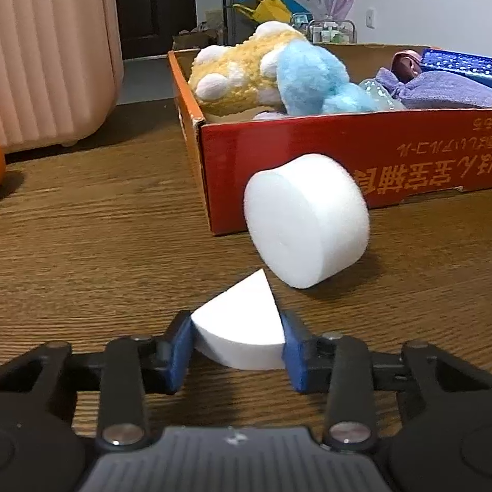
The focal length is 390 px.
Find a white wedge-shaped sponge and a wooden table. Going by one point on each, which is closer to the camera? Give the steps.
White wedge-shaped sponge: pixel (241, 328), depth ~ 14.2 cm
Wooden table: pixel (59, 252), depth ~ 22.2 cm
Comparison: 14.2 < 22.2
Answer: white wedge-shaped sponge
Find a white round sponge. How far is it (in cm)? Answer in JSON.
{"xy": [306, 219], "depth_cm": 15.8}
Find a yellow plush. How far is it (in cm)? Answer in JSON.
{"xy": [235, 72], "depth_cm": 26.6}
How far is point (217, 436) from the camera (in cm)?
5.9
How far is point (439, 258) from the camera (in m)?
0.203
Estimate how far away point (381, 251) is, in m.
0.210
